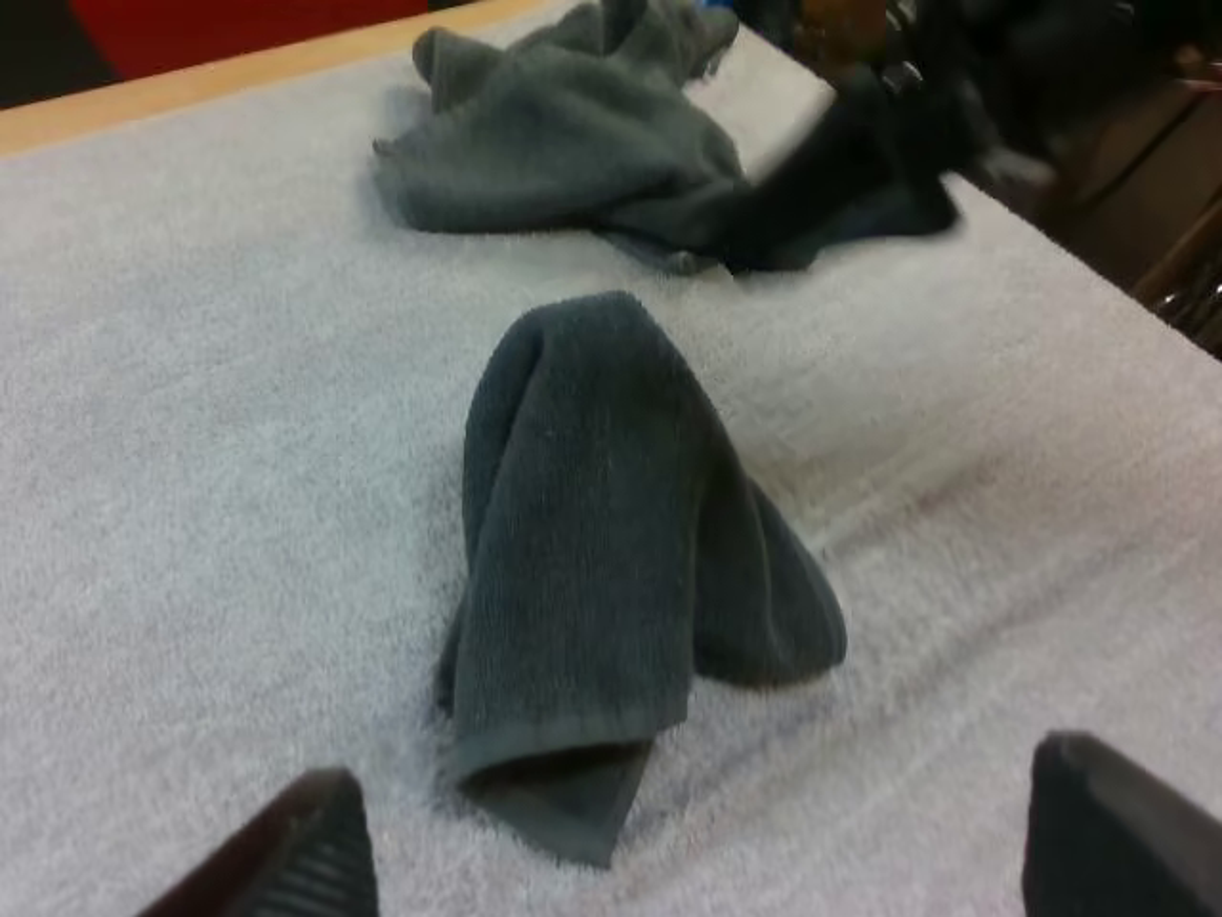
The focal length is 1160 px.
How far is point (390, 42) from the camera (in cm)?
73.8
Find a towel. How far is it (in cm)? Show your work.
Position in the image: (634, 564)
Edge pixels: (440, 698), (730, 446)
Apparent size = √((730 - 440)² + (698 - 446)²) = 384 px
Physical size ≈ 14.5 cm
Distance = focal length × physical size / apparent size = 1160 × 14.5 / 384 = 43.8 cm
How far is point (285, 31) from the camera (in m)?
1.019
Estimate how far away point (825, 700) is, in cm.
46.5
